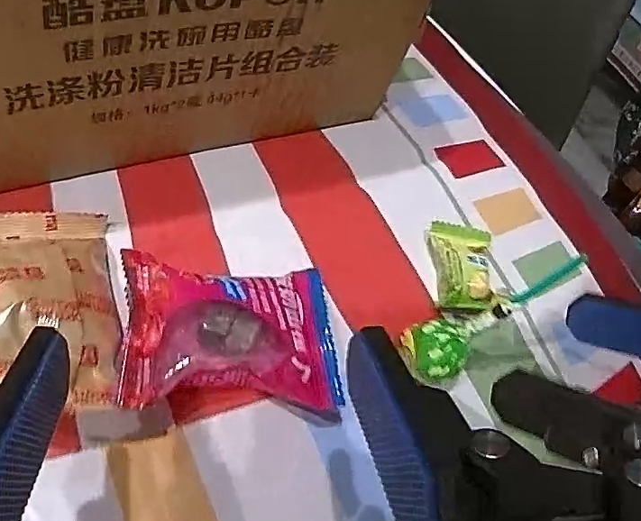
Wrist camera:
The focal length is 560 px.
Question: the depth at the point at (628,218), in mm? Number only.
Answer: 395

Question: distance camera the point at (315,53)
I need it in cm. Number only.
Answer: 22

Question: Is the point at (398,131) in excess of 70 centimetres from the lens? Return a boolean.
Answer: False

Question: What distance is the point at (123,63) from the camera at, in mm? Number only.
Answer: 172

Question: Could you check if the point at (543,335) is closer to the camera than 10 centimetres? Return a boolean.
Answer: False

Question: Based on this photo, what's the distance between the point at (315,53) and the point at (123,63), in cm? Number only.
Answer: 8

